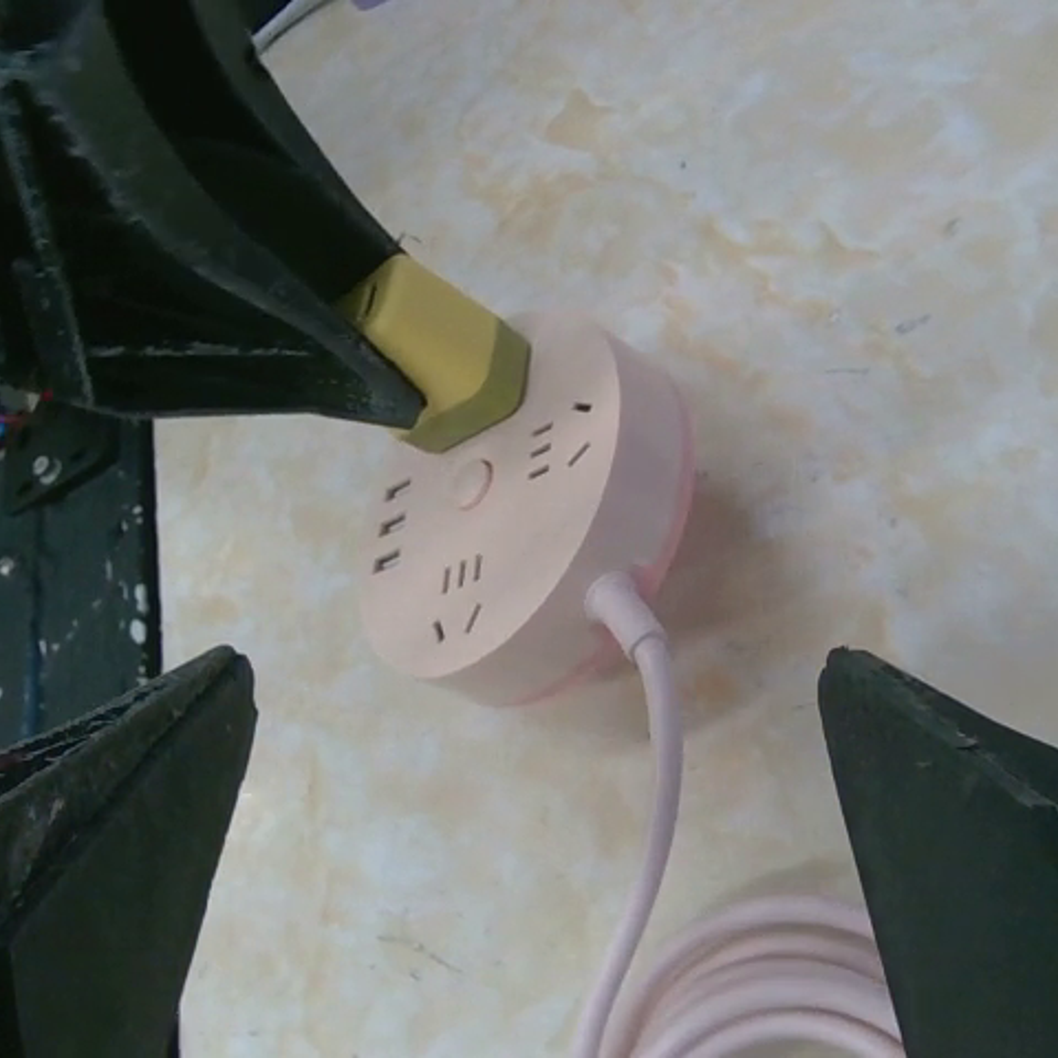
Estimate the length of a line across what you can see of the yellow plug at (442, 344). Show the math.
Actual size ≈ 4.9 cm
Opposite edges: (399, 257), (485, 428)
Size in pixels = √((485 - 399)² + (428 - 257)²) = 191 px
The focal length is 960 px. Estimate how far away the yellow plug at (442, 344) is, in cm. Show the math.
Distance = focal length × actual size / size in pixels = 960 × 4.9 / 191 = 24.6 cm
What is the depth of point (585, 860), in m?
0.276
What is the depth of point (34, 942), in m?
0.084
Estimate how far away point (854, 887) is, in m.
0.242
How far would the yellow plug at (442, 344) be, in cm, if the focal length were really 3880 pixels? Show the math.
Distance = focal length × actual size / size in pixels = 3880 × 4.9 / 191 = 99.5 cm
